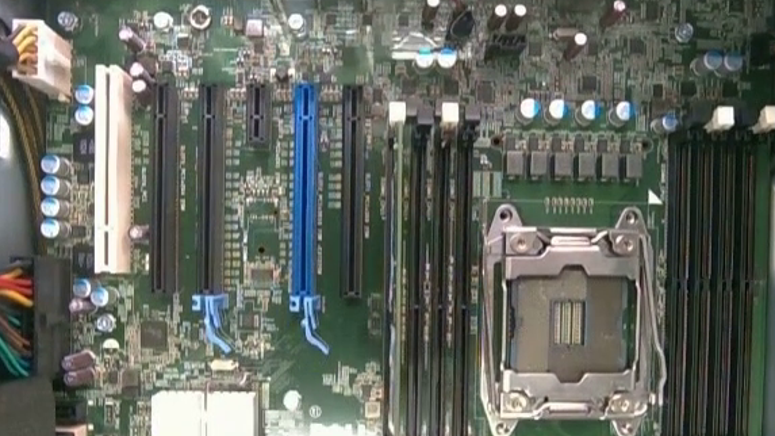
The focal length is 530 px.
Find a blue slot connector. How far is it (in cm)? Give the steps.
Location: (304, 301)
Endpoints: (298, 84), (309, 341)
Size in the image = √((309 − 298)² + (341 − 84)²) = 257 px
Real size ≈ 10.8 cm
Distance = focal length × real size / size in the image = 530 × 10.8 / 257 = 22.3 cm
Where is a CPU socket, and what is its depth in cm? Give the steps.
Location: (572, 351)
Endpoints: (572, 228), (572, 419)
Size in the image = 419 − 228 = 191 px
Real size ≈ 8.3 cm
Distance = focal length × real size / size in the image = 530 × 8.3 / 191 = 23.0 cm
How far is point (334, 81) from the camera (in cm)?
23.4
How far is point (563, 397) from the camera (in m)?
0.232
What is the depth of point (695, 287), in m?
0.233
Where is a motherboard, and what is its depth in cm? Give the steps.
Location: (437, 222)
Endpoints: (77, 278), (764, 278)
Size in the image = 764 − 77 = 687 px
Real size ≈ 30.6 cm
Distance = focal length × real size / size in the image = 530 × 30.6 / 687 = 23.6 cm
